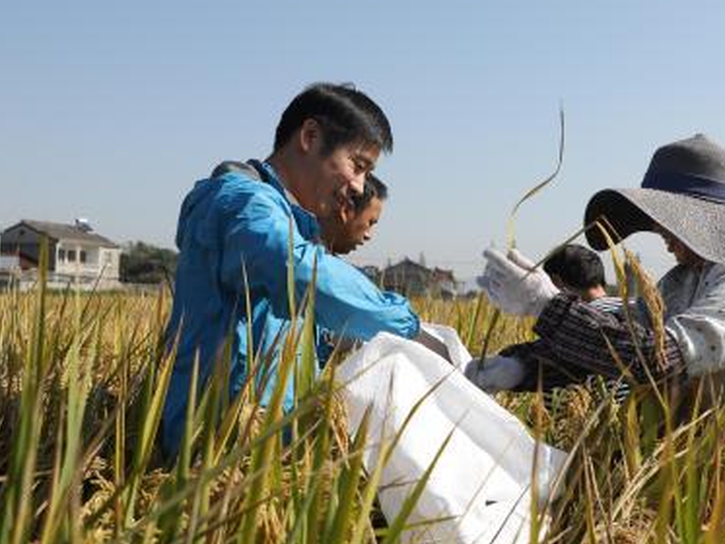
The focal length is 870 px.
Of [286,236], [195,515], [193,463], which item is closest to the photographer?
[195,515]

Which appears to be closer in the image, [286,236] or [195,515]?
[195,515]

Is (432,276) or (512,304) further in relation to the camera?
(432,276)

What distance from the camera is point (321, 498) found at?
45.3 inches

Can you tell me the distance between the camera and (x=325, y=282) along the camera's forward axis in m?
1.88

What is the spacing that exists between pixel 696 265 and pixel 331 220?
114 centimetres

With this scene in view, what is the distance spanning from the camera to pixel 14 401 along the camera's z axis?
6.67 feet

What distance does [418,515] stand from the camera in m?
1.58

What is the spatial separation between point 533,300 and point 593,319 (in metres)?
0.16

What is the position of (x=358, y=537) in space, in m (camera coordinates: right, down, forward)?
(0.00, 0.31, 1.03)

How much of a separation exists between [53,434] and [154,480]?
0.35m

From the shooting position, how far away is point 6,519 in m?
0.87

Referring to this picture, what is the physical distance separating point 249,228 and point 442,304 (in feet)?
13.9

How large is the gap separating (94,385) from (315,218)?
2.26 feet

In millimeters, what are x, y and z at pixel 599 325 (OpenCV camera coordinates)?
(562, 127, 2014)

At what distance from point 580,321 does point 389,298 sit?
18.2 inches

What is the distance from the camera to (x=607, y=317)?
203cm

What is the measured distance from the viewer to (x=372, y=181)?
333 cm

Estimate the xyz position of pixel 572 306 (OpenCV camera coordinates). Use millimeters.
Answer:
(508, 83, 2061)

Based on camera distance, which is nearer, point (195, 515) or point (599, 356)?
point (195, 515)

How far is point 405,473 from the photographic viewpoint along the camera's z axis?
168 cm

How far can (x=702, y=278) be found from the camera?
2.11m

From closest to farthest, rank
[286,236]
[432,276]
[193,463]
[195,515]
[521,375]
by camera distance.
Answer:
[195,515] < [193,463] < [286,236] < [521,375] < [432,276]
